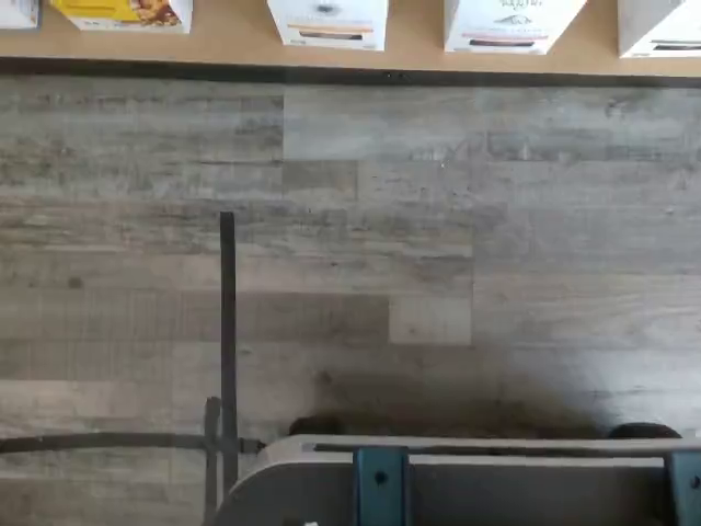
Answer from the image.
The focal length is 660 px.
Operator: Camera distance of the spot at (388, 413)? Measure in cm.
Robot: roughly 85.0 cm
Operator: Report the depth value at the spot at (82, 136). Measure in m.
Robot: roughly 0.863 m
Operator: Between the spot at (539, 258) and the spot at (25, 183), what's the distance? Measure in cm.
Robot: roughly 67.1 cm
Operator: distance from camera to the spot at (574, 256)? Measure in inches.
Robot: roughly 33.2 in
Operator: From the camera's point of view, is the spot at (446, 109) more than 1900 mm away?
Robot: no
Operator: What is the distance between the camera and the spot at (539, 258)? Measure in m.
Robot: roughly 0.845 m
